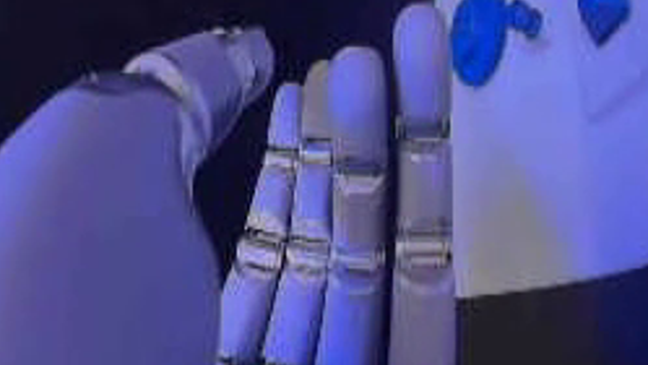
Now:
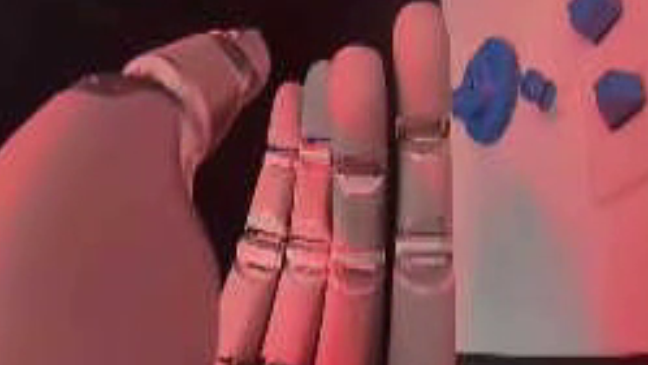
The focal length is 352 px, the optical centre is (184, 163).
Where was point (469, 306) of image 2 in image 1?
[469, 250]
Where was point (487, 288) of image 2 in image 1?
[486, 228]
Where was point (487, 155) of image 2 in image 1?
[480, 96]
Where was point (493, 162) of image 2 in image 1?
[485, 102]
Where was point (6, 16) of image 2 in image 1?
[0, 10]
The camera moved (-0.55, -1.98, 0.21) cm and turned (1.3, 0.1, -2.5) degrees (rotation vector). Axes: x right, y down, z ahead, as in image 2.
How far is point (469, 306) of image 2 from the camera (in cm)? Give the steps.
Match in image 1: (469, 250)
Lens distortion: too large to triangulate
Estimated depth: about 20.0 cm
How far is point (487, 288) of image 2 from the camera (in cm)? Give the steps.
Match in image 1: (486, 228)
Lens distortion: too large to triangulate
Estimated depth: about 18.0 cm
